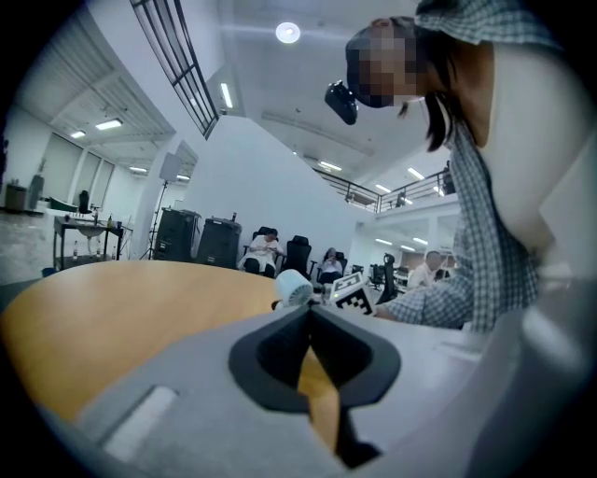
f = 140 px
- the spot at x=174, y=278 distance from lens (metres): 0.41
- the fan located at x=294, y=288 to the spot at x=276, y=241 dist (metres): 2.21
- nearer to lens (the fan located at x=294, y=288 / the spot at x=200, y=133): fan located at x=294, y=288
- the spot at x=201, y=177 / the spot at x=200, y=133 distance (metres): 0.90
- farther from lens, the spot at x=276, y=241 or the spot at x=346, y=246: spot at x=346, y=246
